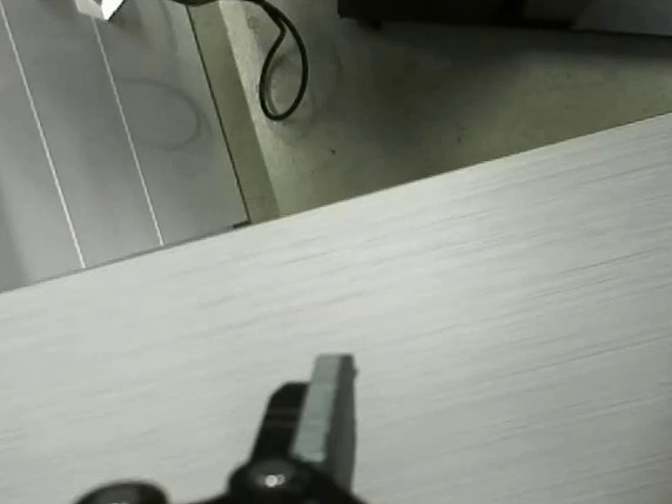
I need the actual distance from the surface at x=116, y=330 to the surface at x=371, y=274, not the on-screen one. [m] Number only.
0.149

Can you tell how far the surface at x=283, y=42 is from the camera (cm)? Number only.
144.2

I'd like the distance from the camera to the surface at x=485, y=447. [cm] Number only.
47.3

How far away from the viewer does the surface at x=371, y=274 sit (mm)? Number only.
474

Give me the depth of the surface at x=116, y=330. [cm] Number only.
50.1

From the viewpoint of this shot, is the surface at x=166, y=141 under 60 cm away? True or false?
False

